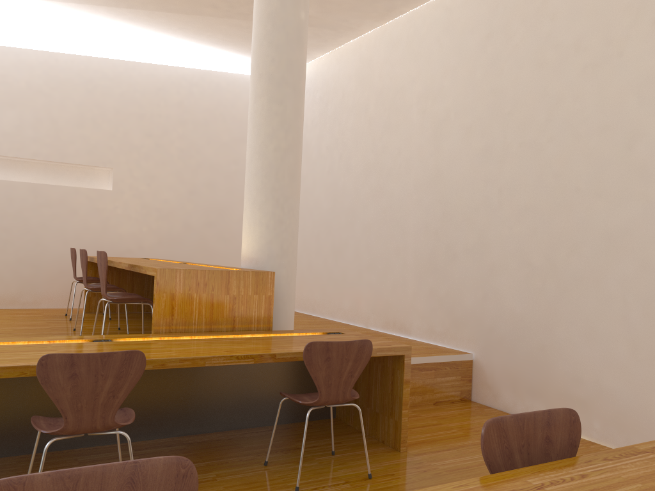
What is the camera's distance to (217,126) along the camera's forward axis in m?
7.28

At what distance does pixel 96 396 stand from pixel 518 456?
154 centimetres

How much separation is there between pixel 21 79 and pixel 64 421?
17.3ft

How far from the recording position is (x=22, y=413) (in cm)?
293

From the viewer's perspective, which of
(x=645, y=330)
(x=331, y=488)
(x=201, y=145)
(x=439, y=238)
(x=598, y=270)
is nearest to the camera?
(x=331, y=488)

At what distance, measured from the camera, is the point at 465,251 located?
4.69 m

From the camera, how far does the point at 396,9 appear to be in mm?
5485

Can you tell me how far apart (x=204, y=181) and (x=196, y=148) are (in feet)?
1.40

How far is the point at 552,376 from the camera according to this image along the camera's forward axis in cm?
390

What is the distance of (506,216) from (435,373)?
51.8 inches

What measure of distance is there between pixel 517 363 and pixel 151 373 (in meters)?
2.58

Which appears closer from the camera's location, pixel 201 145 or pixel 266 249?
pixel 266 249

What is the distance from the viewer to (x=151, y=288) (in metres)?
6.37

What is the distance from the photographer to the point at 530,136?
417 cm

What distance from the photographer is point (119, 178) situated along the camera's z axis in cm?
669

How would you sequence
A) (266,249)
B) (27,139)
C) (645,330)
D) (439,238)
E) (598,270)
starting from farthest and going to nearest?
(27,139)
(439,238)
(266,249)
(598,270)
(645,330)

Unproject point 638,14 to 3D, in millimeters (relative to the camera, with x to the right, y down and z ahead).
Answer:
(1913, -1424, 3494)

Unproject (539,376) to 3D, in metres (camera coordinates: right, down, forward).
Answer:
(1.49, 0.92, 3.99)

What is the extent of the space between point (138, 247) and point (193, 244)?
0.67 meters

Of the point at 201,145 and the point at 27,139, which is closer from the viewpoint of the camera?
the point at 27,139

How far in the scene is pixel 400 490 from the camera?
270 centimetres

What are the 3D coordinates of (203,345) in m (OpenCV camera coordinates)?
(-0.65, 0.52, 2.96)
